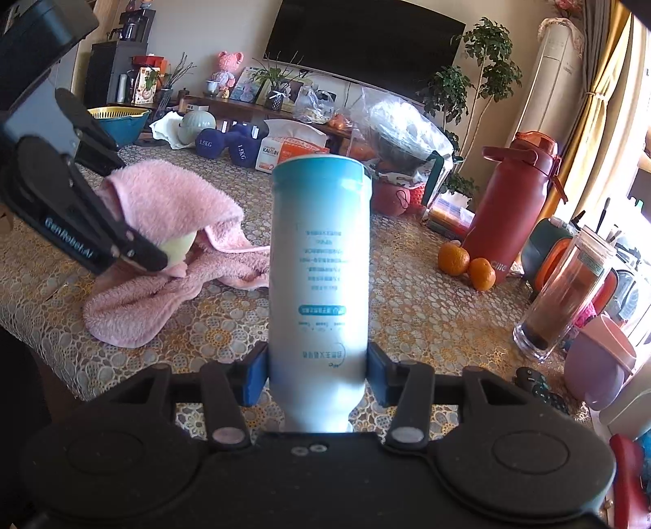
Is distance camera to point <107, 378> smaller than 6.9 centimetres?
(1) Yes
(2) No
-> 2
Please give distance of point <546, 354> from point <569, 175>.
(1) 132.6 centimetres
(2) 397.4 centimetres
(3) 229.6 centimetres
(4) 688.0 centimetres
-> 1
How far off is point <446, 359> from whoever took this picture?
(1) 26.8 centimetres
(2) 58.1 centimetres
-> 1
Say whether point <200, 145> is located less than 80 centimetres from the camera that shot this.
(1) No
(2) Yes
-> 2
How far does point <286, 46> lie from the point of view of this shot?
(1) 241.1 centimetres
(2) 365.7 centimetres
(3) 158.9 centimetres
(4) 554.9 centimetres
-> 3
What depth would a depth sensor at the camera report for point <569, 175>?
(1) 58.8 centimetres
(2) 103.7 centimetres
-> 2
